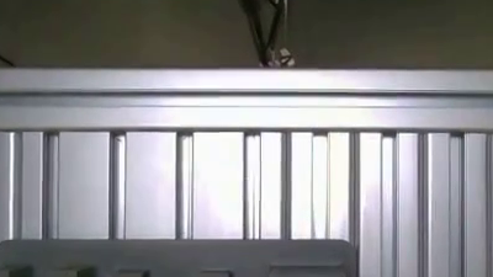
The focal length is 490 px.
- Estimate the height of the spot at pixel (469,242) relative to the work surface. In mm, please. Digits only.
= 0
